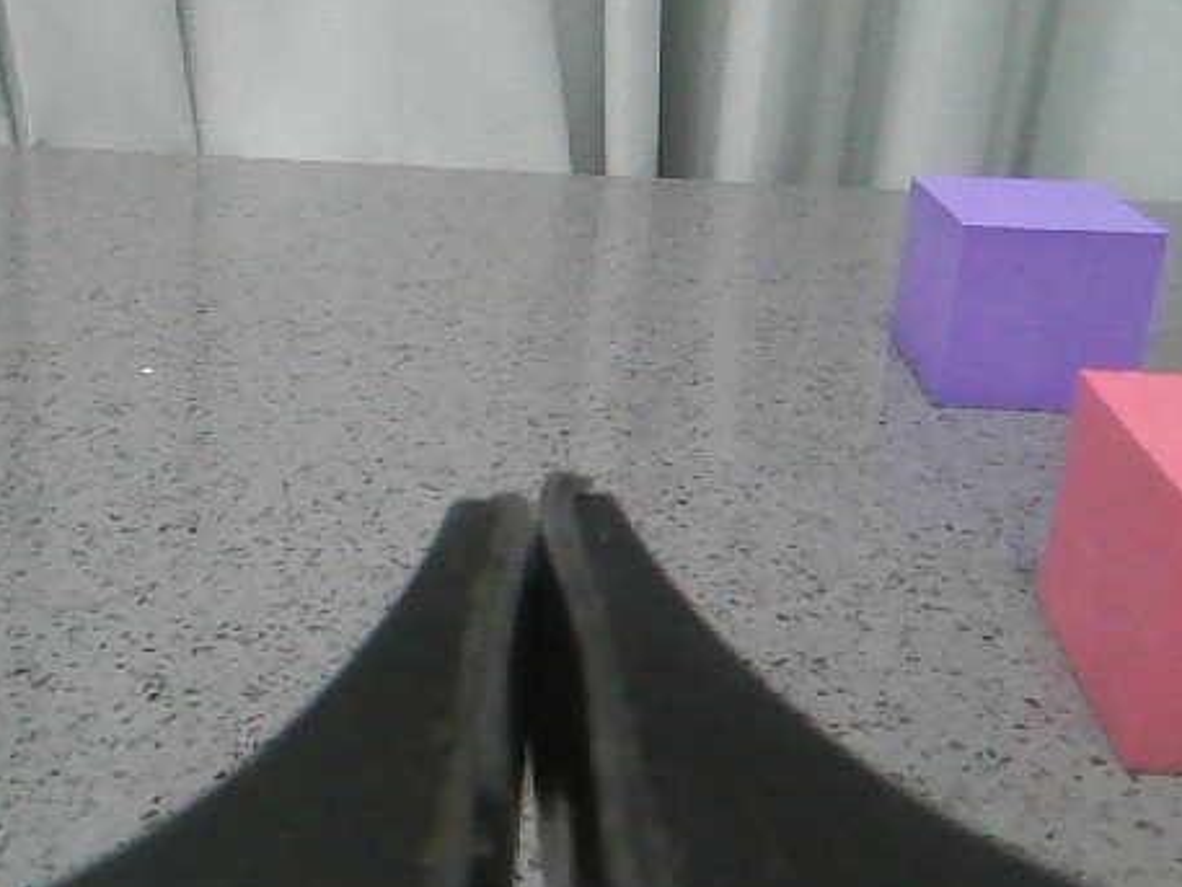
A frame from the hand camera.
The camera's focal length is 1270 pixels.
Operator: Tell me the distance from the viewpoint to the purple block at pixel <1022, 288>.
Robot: About 15.1 inches.
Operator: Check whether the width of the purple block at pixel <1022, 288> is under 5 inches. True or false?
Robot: true
